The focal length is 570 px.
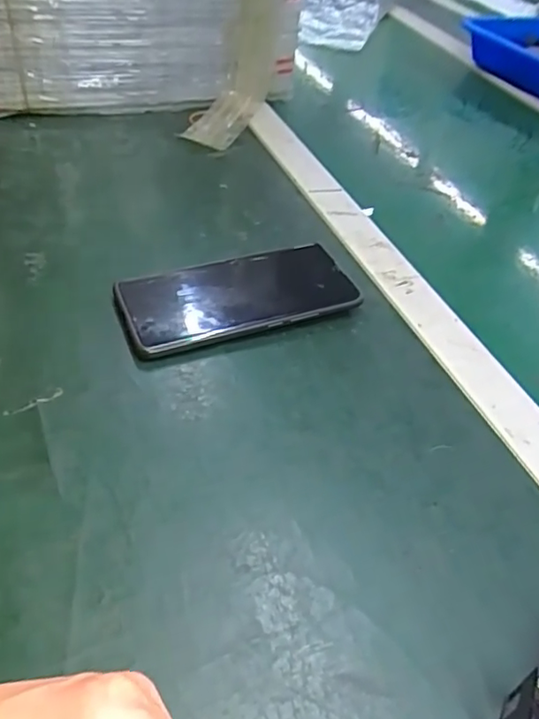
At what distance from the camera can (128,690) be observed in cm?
17.1

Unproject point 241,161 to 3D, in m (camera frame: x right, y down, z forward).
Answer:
(-0.027, -0.193, 0.557)

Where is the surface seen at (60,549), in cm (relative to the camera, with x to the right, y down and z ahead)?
(-9.8, 9.0, 27.0)

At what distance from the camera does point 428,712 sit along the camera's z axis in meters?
0.237

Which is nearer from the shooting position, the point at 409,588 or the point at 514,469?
the point at 409,588

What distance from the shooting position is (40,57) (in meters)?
0.530

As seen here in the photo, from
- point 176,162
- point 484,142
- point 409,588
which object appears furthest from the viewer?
point 484,142

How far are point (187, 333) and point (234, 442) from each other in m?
0.086

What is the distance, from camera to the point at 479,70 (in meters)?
0.804

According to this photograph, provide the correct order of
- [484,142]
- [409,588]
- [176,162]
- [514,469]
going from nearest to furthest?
1. [409,588]
2. [514,469]
3. [176,162]
4. [484,142]

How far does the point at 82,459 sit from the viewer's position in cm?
30.5

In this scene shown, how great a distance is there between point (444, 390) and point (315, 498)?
12.2cm

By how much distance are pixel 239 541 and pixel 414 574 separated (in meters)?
0.087

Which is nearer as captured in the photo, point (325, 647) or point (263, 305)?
point (325, 647)

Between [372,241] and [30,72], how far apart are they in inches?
14.04

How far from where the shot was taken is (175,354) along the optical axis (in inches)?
14.36

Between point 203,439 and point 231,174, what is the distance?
0.305 meters

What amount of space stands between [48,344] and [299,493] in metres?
0.185

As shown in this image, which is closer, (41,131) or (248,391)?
(248,391)

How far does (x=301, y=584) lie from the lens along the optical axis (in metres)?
0.270

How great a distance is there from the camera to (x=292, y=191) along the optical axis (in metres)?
0.525

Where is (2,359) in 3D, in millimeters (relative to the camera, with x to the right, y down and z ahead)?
(-163, 0, 350)

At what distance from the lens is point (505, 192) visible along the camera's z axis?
1.883ft
